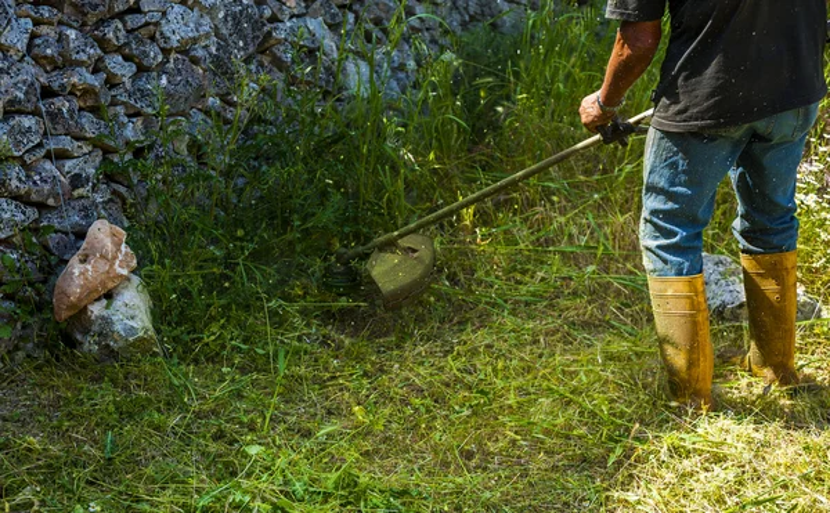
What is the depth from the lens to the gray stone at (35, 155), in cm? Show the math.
Edge pixels: (22, 160), (46, 148)
Real span across the line of sight ≈ 10.6 cm
Span in pixels = √((46 − 22)² + (160 − 148)²) = 27 px
Focal length ≈ 990 px
Distance = focal length × real span ÷ span in pixels = 990 × 10.6 ÷ 27 = 388.7 cm
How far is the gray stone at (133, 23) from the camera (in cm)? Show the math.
Edge pixels: (122, 24), (146, 17)
Real span across the line of sight ≈ 10.2 cm
Span in pixels = √((146 − 122)² + (24 − 17)²) = 25 px
Distance = focal length × real span ÷ span in pixels = 990 × 10.2 ÷ 25 = 403.9 cm
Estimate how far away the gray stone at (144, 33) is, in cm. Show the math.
Edge pixels: (133, 33), (156, 32)
Real span across the line of sight ≈ 9.8 cm
Span in pixels = √((156 − 133)² + (33 − 32)²) = 23 px
Distance = focal length × real span ÷ span in pixels = 990 × 9.8 ÷ 23 = 421.8 cm
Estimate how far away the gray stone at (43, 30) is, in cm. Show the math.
Edge pixels: (31, 31), (58, 30)
Real span across the line of sight ≈ 10.5 cm
Span in pixels = √((58 − 31)² + (31 − 30)²) = 27 px
Distance = focal length × real span ÷ span in pixels = 990 × 10.5 ÷ 27 = 385.0 cm
